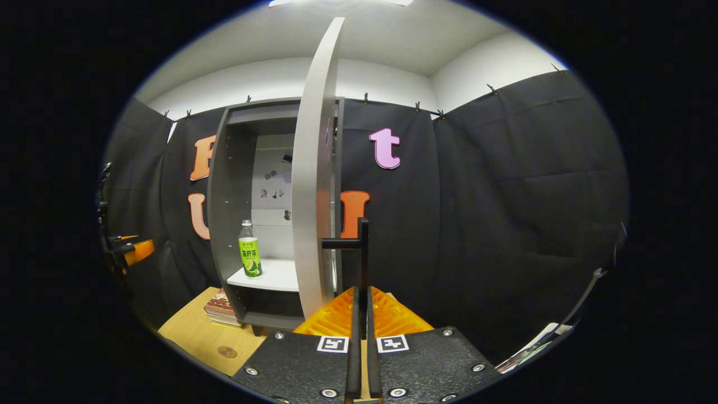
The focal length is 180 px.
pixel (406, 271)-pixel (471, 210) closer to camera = pixel (471, 210)
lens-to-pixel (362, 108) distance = 105.3 centimetres
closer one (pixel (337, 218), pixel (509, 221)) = pixel (337, 218)
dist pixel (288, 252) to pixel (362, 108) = 109.0 centimetres
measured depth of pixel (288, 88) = 120.1 centimetres
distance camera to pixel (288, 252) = 74.4 centimetres
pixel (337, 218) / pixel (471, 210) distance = 81.3 centimetres
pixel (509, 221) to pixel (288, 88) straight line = 194.5 centimetres
